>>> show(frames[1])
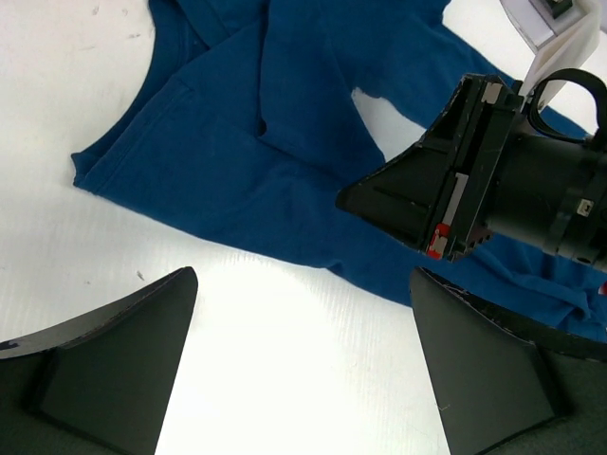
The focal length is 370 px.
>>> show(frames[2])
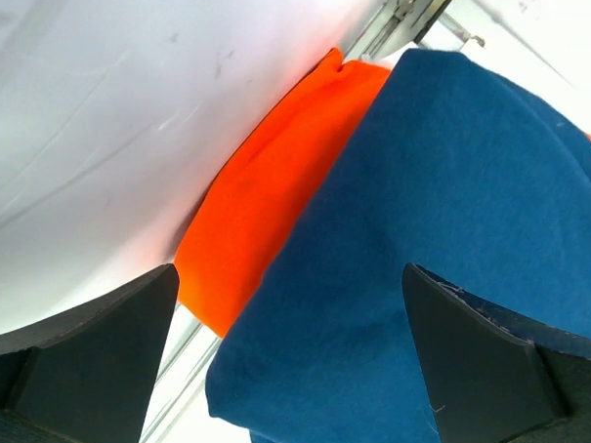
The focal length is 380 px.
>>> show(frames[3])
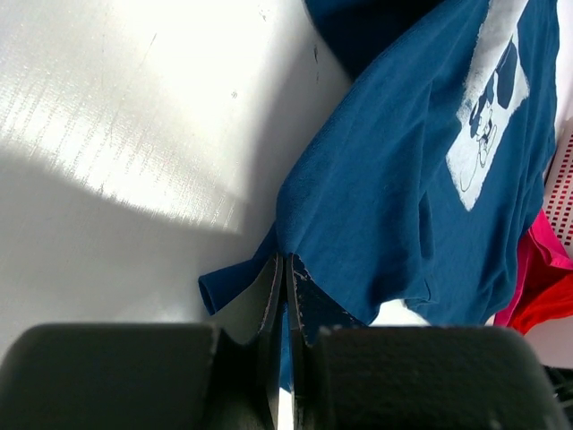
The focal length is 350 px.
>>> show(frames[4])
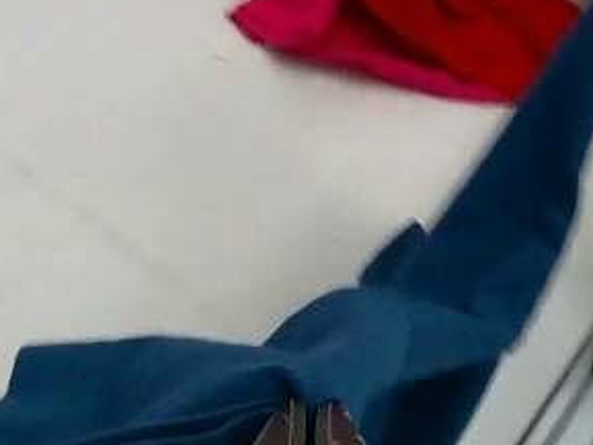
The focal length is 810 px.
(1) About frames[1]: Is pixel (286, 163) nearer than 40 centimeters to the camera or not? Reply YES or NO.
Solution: YES
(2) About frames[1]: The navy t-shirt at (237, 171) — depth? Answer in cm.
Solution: 28.6 centimeters
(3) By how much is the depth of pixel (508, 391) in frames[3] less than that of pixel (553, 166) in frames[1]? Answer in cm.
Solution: 14.1 centimeters
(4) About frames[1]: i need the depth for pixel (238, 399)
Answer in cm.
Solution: 28.0 centimeters
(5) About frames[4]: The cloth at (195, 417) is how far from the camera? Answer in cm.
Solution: 15.0 centimeters
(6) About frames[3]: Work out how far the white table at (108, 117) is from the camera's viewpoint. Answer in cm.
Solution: 9.9 centimeters
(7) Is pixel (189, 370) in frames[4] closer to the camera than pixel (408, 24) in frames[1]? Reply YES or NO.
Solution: YES
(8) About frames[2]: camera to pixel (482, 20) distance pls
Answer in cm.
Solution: 28.7 centimeters
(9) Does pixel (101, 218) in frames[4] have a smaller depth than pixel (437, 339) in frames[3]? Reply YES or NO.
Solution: NO
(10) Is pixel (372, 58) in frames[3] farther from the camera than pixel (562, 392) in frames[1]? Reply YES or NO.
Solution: YES
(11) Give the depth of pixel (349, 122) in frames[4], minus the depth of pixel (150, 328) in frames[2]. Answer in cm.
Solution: 61.7 centimeters
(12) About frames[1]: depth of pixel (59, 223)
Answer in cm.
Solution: 24.0 centimeters
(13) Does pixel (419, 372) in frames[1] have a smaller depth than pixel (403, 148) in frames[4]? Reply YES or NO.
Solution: YES
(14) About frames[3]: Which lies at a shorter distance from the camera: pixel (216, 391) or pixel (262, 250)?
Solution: Pixel (216, 391)
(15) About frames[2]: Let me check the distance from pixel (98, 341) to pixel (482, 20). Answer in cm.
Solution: 32.5 centimeters
